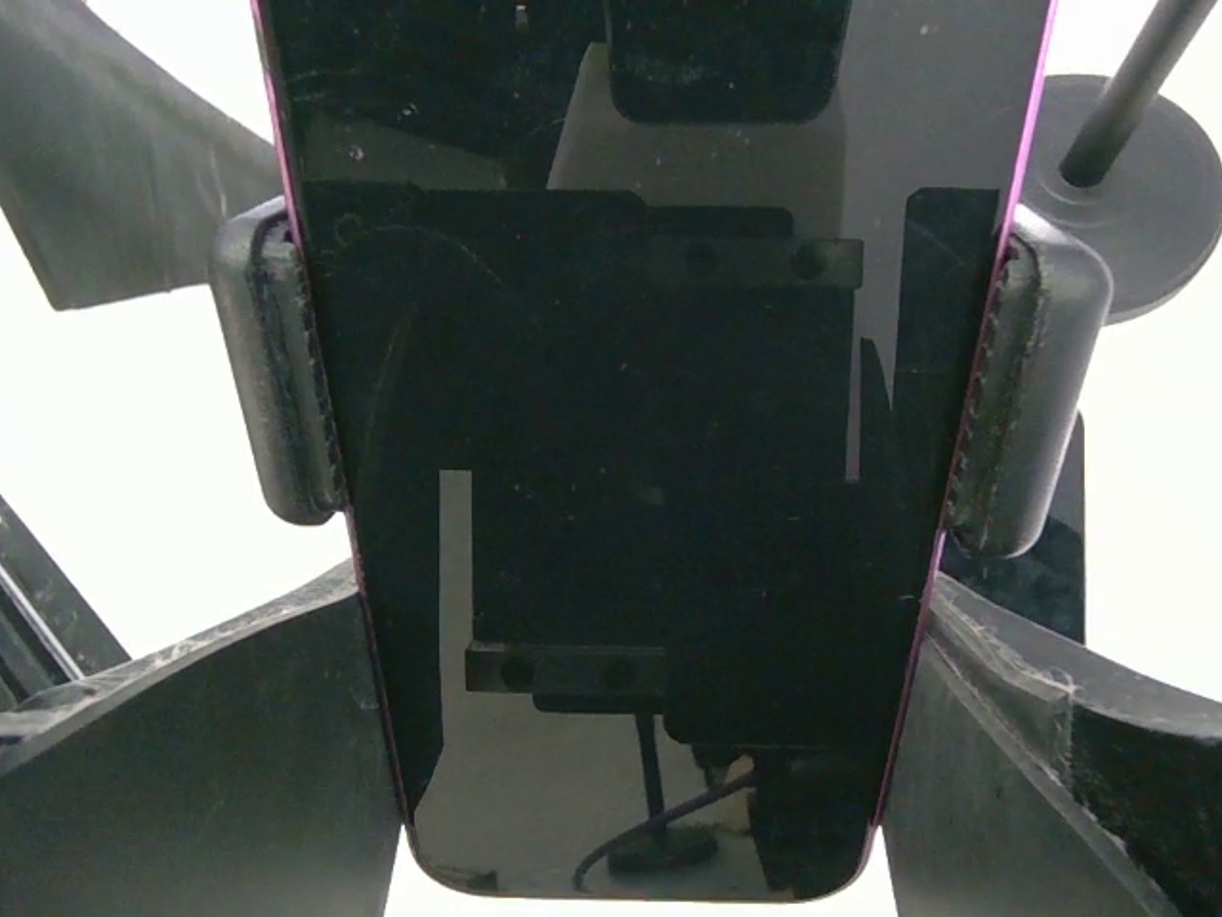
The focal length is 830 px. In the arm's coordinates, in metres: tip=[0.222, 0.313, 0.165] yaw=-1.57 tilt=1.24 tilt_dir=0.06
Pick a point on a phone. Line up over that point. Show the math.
Phone: pixel (650, 205)
Going straight down, the gripper lands at: (644, 556)
Error right in the image ≈ 0.014 m
Error up in the image ≈ 0.014 m
Image right, in the arm's axes = (cos(yaw), sin(yaw)) = (cos(-1.57), sin(-1.57)) = (0.001, -1.000)
Image up, in the arm's axes = (-sin(yaw), cos(yaw)) = (1.000, 0.001)
Move = error right · image right + error up · image up = 0.014 · (0.001, -1.000) + 0.014 · (1.000, 0.001) = (0.014, -0.014) m
New position = tip + move = (0.222, 0.313) + (0.014, -0.014) = (0.236, 0.299) m
Length of the move = √(0.014² + (-0.014)²) = 0.01980 m
Lined up to begin with (within 0.02 m)? 0.01980 < 0.02, so yes
